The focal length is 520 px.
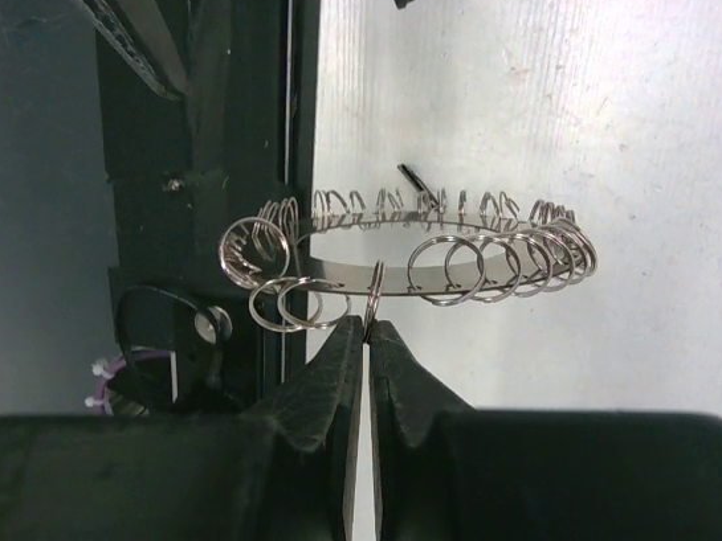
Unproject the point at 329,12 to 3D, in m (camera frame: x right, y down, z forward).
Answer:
(-0.020, -0.161, 0.322)

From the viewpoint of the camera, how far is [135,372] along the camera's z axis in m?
0.433

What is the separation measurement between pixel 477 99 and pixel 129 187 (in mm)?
255

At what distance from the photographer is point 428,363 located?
1.228 ft

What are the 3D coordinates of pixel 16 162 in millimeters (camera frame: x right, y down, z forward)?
(-263, -83, 402)

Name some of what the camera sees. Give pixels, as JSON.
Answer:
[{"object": "keyring", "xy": [353, 270]}]

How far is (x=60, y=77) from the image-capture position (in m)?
0.373

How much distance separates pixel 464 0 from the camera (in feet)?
0.996

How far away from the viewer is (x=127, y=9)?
0.108 m

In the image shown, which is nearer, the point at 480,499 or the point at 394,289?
the point at 480,499

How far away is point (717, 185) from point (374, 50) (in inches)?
8.78

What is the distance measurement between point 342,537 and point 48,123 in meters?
0.404

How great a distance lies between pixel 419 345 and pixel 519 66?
7.69 inches

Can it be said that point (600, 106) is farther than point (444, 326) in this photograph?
No

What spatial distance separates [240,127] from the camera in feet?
1.167

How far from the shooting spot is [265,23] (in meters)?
0.332

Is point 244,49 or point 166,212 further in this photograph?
point 166,212

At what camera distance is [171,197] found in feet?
1.248
